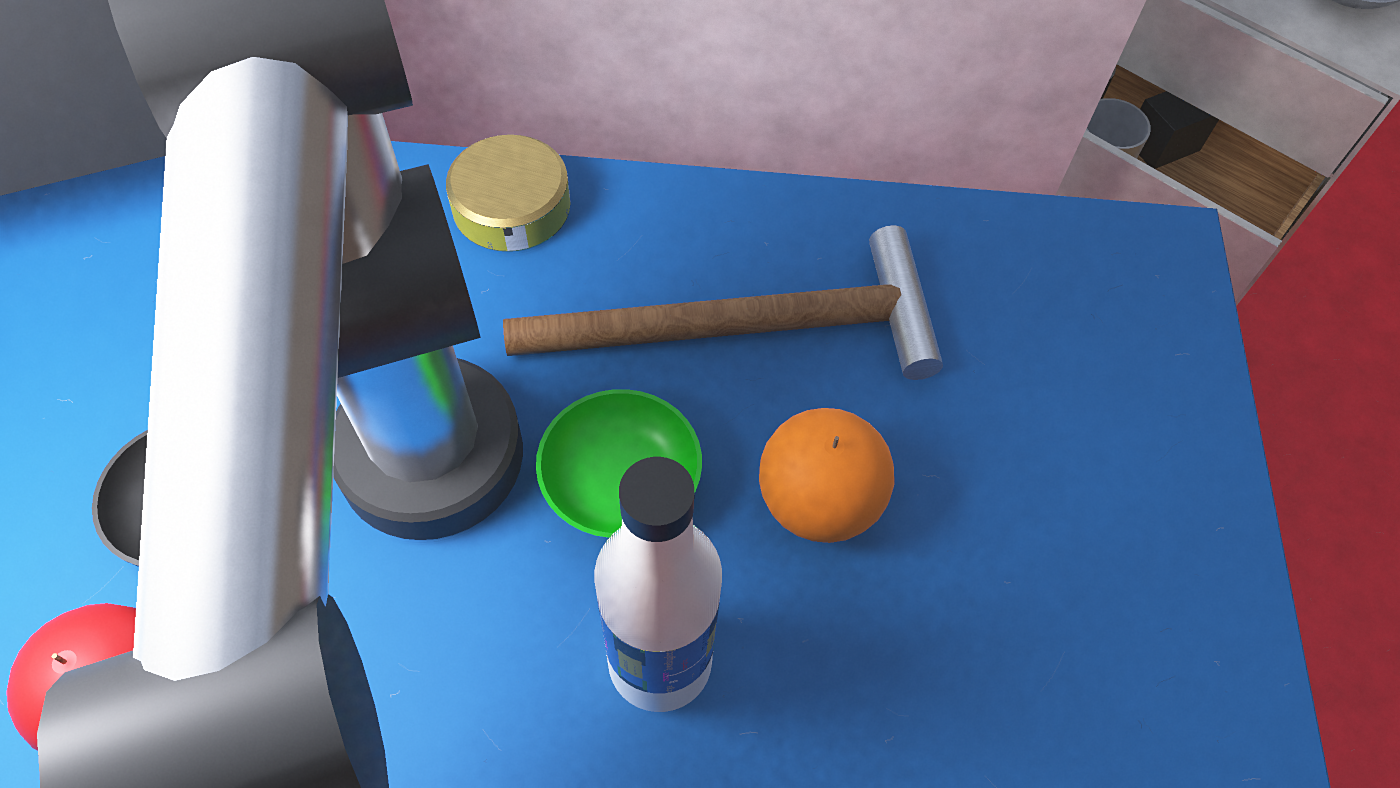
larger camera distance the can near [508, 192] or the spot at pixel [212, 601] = can near [508, 192]
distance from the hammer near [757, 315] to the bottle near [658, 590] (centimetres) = 29.0
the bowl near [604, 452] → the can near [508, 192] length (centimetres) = 20.1
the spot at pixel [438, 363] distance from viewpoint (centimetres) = 56.8
